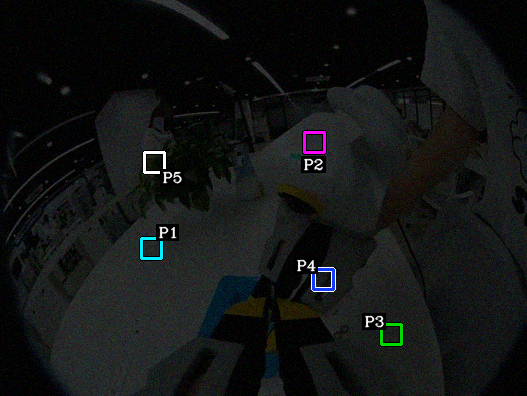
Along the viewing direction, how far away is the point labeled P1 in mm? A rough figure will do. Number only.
525
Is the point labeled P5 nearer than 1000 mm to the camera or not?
Yep
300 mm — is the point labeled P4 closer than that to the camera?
Yep
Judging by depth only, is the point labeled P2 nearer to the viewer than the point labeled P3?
Yep
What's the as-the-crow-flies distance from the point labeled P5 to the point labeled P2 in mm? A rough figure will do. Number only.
547
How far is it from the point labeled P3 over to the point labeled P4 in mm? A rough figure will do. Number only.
222
